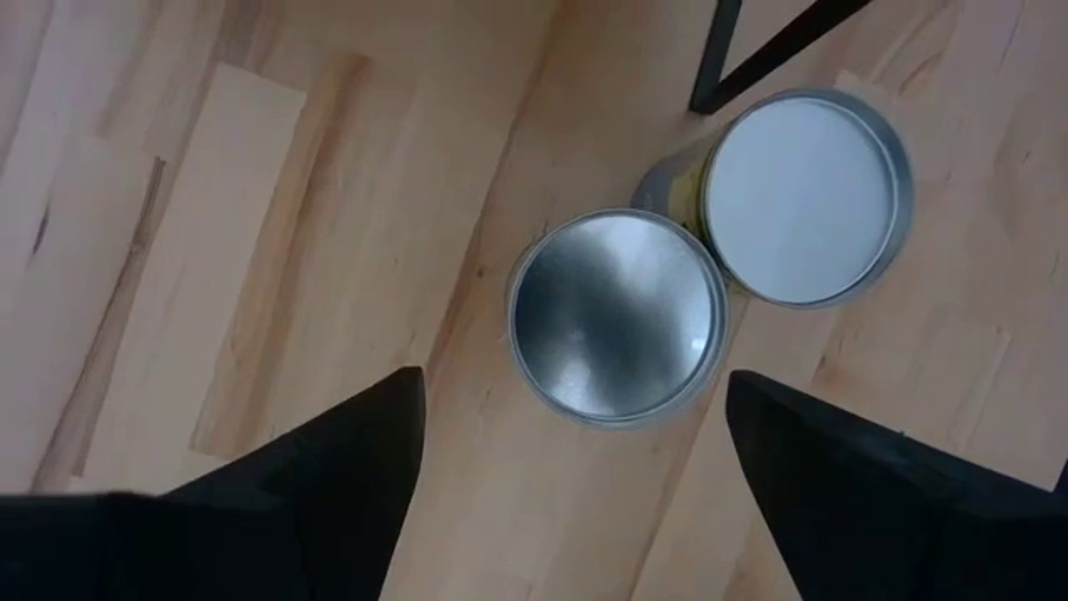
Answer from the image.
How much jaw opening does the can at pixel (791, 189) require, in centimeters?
About 7 centimeters.
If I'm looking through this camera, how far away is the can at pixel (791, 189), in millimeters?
The camera is 168 millimeters from the can at pixel (791, 189).
